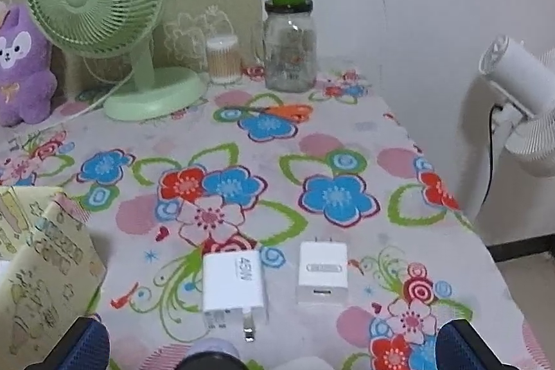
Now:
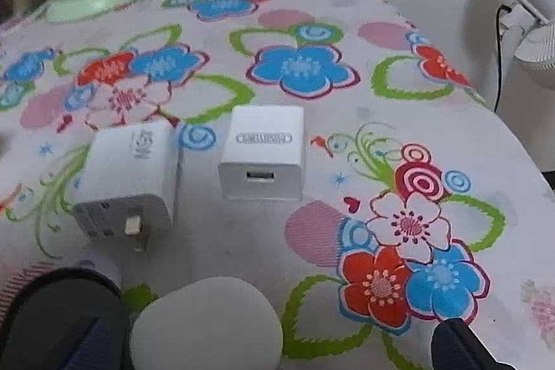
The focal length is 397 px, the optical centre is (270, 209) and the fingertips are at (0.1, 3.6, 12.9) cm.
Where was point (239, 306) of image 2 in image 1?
out of view
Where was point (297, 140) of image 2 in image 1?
[345, 269]
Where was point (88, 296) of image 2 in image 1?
[225, 369]
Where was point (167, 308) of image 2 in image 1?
out of view
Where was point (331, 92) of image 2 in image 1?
[360, 220]
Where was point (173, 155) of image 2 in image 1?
[261, 273]
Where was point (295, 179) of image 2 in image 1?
[343, 294]
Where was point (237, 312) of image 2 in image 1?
out of view
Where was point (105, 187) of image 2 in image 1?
[224, 300]
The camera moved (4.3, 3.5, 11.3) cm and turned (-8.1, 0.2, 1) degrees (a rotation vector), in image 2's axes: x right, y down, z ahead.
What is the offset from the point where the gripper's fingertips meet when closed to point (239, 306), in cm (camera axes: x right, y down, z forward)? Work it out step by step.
Same point in image 1: out of view, so can't triangulate
Depth ~ 13.7 cm
Right of the camera = (x - centre x) * depth / focal length = (239 - 270) * 13.7 / 397 = -1.1 cm
Down from the camera = (y - centre y) * depth / focal length = (306 - 209) * 13.7 / 397 = 3.3 cm
From the fingertips = (right, down, depth) - fingertips = (-1.1, 3.3, 13.7) - (0.1, 3.6, 12.9) = (-1.2, -0.3, 0.8) cm
Would closing now pinch that exact spot? maybe
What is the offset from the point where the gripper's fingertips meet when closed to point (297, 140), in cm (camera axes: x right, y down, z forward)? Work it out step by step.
Same point in image 1: (345, 269)
Lens distortion: small
Without the rotation = (345, 269) rotated by (8.1, -0.2, -1) degrees = (343, 211)
Disparity in y = 211 - 140 = 71 px
Pixels from centre = 211 - 209 = 2 px
Depth = (focal length * move down - pixels from centre * move ahead) / disparity = (397 * 3.5 - 2 * 11.3) / 71 = (1389.5 - 22.6) / 71 = 1366.9 / 71 = 19.3 cm
Right of the camera = (x - centre x) * depth / focal length = (297 - 270) * 19.3 / 397 = 1.3 cm
Down from the camera = (y - centre y) * depth / focal length = (140 - 209) * 19.3 / 397 = -3.4 cm
From the fingertips = (right, down, depth) - fingertips = (1.3, -3.4, 19.3) - (0.1, 3.6, 12.9) = (1.2, -7.0, 6.4) cm
Would closing now pinch that exact spot? no
